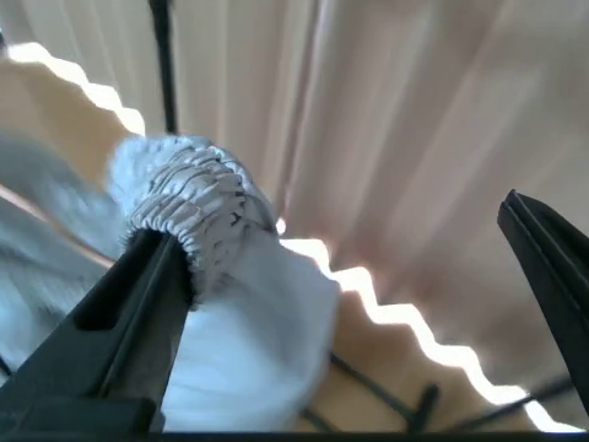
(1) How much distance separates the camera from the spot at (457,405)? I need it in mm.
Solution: It's 969 millimeters away.
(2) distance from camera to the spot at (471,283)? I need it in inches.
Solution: It's roughly 34.4 inches from the lens.
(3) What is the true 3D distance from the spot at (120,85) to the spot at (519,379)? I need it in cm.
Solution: Somewhere around 129.3 centimeters.
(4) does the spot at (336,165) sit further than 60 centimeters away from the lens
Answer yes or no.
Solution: yes
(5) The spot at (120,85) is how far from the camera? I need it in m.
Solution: It's about 1.068 meters away.
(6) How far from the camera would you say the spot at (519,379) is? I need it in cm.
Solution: I'd estimate 98.0 centimeters.
